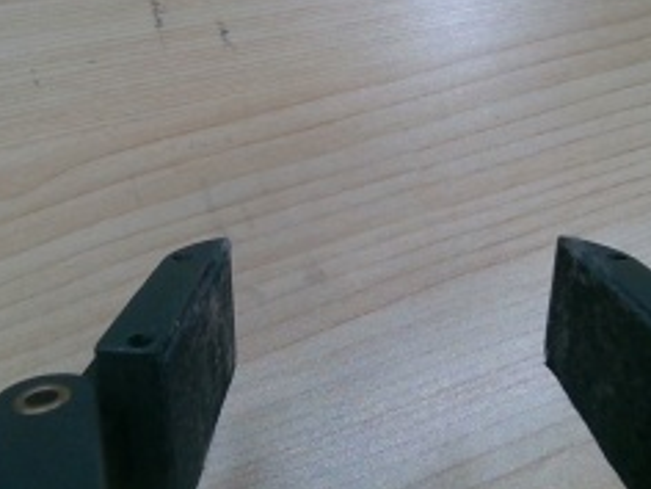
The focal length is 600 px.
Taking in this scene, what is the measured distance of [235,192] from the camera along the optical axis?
172 millimetres

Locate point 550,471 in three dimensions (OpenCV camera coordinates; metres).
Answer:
(0.050, 0.050, 0.132)

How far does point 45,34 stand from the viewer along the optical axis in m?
0.206

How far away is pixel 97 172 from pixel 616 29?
18.7 centimetres

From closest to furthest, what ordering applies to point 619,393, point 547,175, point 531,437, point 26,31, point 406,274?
point 619,393, point 531,437, point 406,274, point 547,175, point 26,31

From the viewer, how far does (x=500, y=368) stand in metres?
0.145

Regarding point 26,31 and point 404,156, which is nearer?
point 404,156

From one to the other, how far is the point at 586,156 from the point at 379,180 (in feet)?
0.215

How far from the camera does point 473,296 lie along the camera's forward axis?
155 millimetres

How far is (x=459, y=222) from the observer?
16.8 centimetres

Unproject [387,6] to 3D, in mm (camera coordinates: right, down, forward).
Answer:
(23, -87, 220)

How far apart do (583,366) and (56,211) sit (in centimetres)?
14.0

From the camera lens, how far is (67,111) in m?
0.187

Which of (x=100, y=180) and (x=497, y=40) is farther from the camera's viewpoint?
(x=497, y=40)

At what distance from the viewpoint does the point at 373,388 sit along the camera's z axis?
141 mm

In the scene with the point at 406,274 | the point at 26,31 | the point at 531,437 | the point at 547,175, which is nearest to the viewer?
the point at 531,437

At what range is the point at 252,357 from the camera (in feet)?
0.474

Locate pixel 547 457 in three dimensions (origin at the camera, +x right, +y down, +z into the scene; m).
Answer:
(0.050, 0.048, 0.133)

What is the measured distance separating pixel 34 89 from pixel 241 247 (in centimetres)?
9.2

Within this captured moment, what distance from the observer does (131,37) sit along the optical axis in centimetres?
20.7

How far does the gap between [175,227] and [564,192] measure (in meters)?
0.112

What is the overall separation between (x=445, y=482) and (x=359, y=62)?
0.136 m

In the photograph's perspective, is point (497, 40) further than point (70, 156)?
Yes
